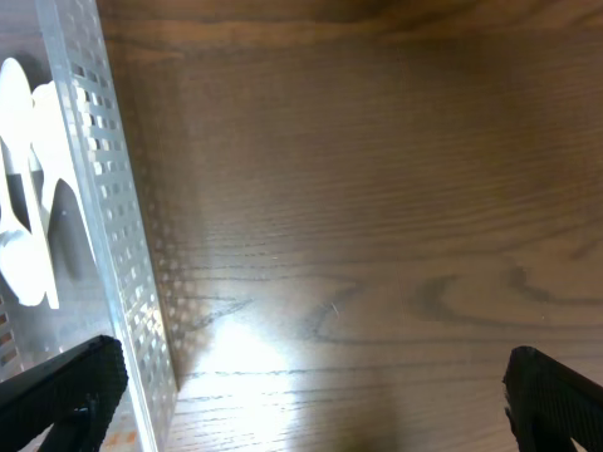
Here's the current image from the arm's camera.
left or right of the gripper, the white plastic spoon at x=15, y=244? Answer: It's left for the white plastic spoon at x=15, y=244.
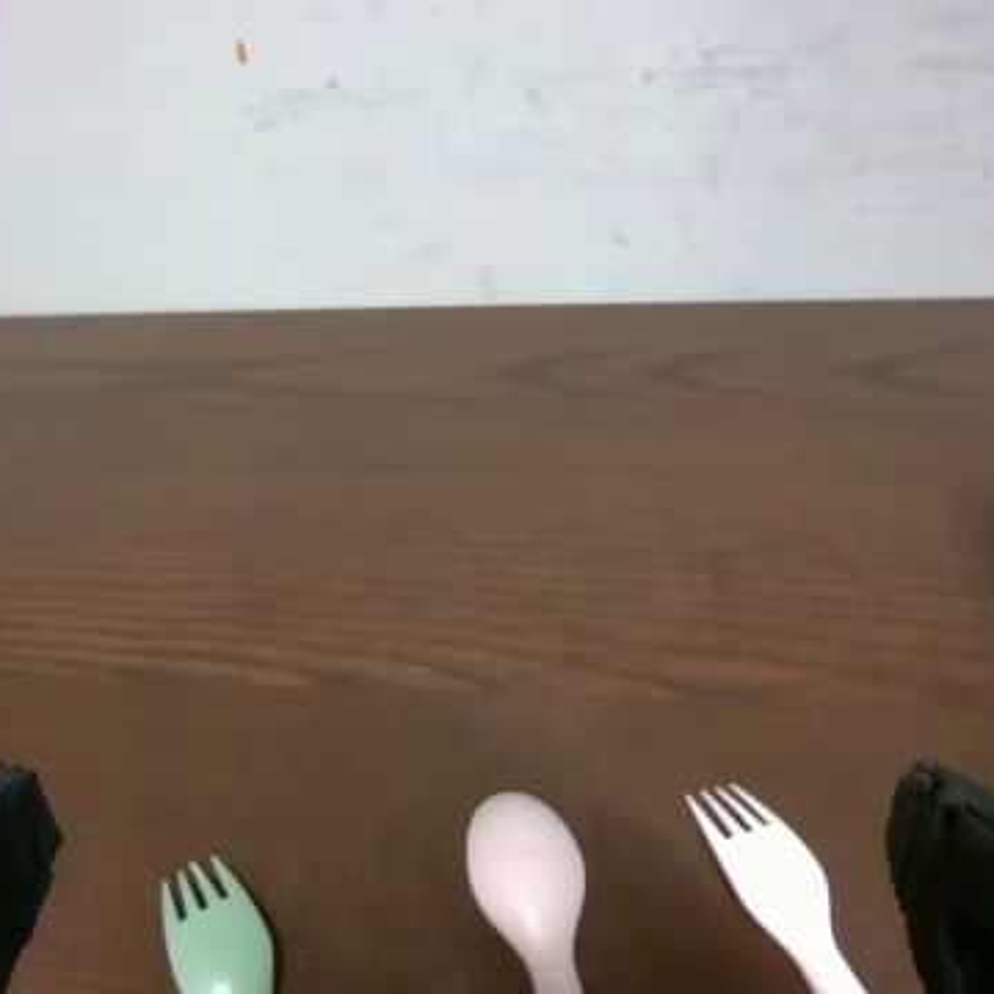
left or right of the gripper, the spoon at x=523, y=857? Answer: It's right for the spoon at x=523, y=857.
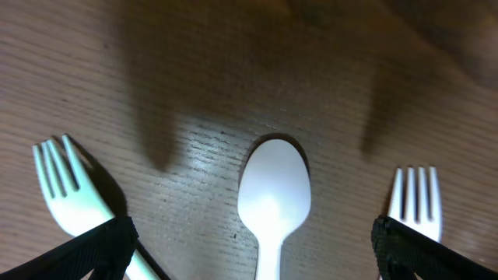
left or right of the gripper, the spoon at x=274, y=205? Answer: It's right for the spoon at x=274, y=205.
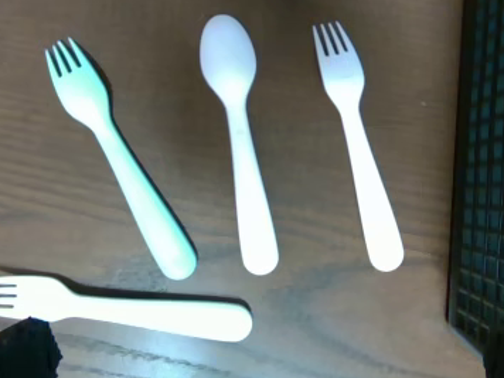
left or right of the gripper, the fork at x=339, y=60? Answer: It's right for the fork at x=339, y=60.
